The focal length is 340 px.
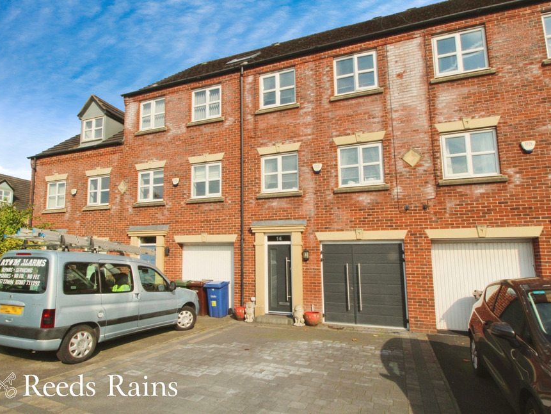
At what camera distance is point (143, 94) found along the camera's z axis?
13737 mm

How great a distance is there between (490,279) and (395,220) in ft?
8.98

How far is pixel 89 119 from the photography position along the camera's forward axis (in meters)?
15.5

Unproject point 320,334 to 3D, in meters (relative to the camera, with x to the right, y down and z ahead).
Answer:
(1.17, 3.25, 8.73)

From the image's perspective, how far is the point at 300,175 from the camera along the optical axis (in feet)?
34.8

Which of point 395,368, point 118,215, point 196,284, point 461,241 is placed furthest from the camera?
point 118,215

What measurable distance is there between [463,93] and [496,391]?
7321 mm

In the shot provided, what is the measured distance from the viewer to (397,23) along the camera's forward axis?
1136cm

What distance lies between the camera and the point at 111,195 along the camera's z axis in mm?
13769

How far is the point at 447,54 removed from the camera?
955 centimetres

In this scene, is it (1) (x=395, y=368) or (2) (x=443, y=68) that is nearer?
(1) (x=395, y=368)

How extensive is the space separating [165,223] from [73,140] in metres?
7.81

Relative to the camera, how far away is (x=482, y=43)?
929 cm

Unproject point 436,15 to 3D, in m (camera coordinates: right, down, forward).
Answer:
(5.16, -6.15, 10.86)

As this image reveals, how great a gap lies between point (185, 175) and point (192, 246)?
256cm

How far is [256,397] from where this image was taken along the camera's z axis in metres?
4.91

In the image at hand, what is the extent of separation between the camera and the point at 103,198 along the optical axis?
46.4 feet

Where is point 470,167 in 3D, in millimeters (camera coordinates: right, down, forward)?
(5160, -1045, 8950)

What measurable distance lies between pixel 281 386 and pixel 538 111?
8.88 metres

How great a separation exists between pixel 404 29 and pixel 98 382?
11216 mm

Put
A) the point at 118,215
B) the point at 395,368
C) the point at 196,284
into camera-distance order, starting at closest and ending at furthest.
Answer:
the point at 395,368 < the point at 196,284 < the point at 118,215

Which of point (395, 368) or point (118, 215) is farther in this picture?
point (118, 215)

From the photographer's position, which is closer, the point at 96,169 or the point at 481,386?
the point at 481,386
